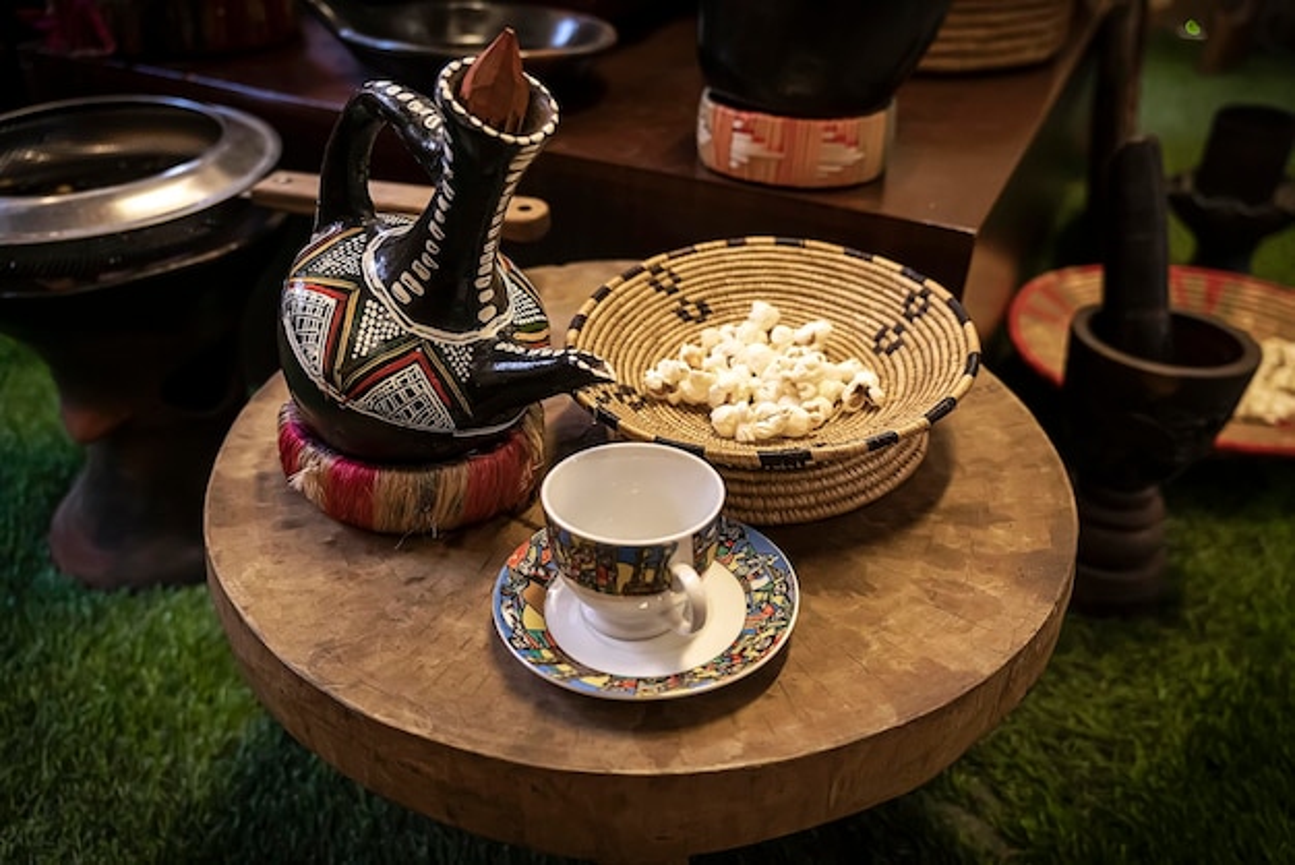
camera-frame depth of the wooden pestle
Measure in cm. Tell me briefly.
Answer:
Depth: 108.8 cm.
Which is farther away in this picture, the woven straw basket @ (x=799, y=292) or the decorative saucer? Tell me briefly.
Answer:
The woven straw basket, it's more distant.
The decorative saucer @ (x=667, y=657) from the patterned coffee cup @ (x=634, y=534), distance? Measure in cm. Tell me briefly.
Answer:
Just about 6.0 cm.
